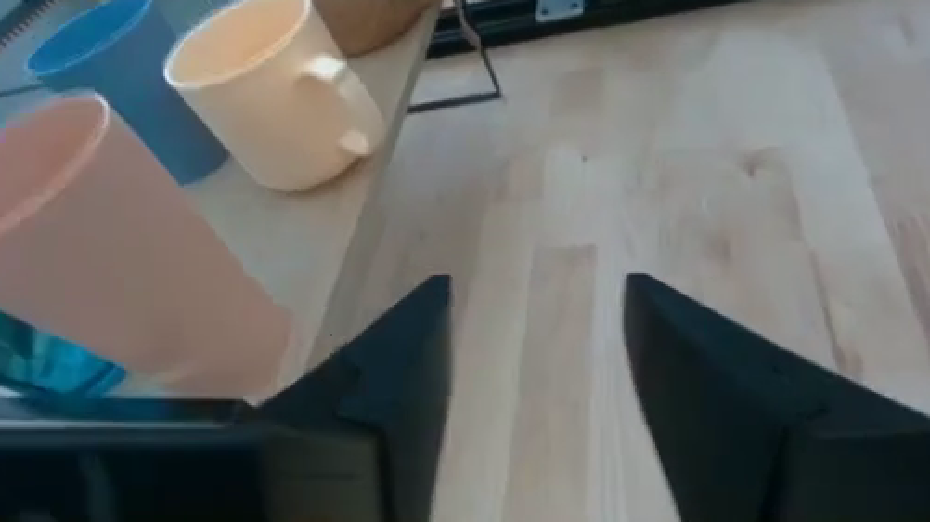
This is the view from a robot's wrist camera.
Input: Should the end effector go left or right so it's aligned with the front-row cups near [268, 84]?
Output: left
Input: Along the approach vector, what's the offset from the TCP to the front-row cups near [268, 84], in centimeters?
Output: 20.1 cm
